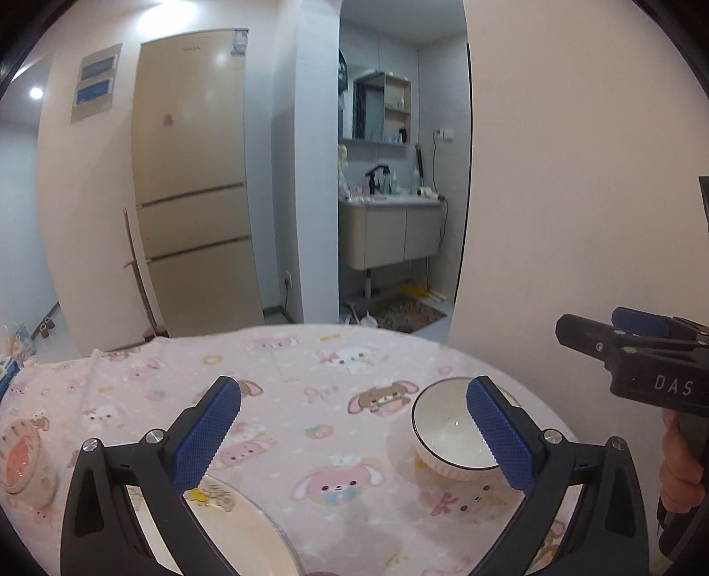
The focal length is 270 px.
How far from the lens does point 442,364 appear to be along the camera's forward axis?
15.69 inches

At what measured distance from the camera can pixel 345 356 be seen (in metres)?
0.421

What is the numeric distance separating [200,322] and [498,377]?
1.280 m

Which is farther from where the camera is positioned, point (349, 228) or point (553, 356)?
point (349, 228)

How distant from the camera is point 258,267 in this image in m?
1.777

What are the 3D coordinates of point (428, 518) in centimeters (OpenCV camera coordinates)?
(7.0, 20.6, 18.7)

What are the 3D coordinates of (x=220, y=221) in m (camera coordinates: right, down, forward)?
(-0.591, -0.342, 1.064)

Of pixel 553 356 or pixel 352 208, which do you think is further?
pixel 352 208

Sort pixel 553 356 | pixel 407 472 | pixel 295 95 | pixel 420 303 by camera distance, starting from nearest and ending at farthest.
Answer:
pixel 407 472, pixel 553 356, pixel 295 95, pixel 420 303

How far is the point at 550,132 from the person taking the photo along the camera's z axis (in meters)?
0.276

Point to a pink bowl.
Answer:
(24, 465)

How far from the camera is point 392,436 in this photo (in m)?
0.285

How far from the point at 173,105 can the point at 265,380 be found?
1.177 meters

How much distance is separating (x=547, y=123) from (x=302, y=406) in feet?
1.804

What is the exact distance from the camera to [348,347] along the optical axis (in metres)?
0.445

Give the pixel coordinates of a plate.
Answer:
(239,536)

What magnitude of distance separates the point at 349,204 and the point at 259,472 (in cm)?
143.9

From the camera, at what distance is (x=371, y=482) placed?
229 mm

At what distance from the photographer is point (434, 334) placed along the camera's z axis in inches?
69.48
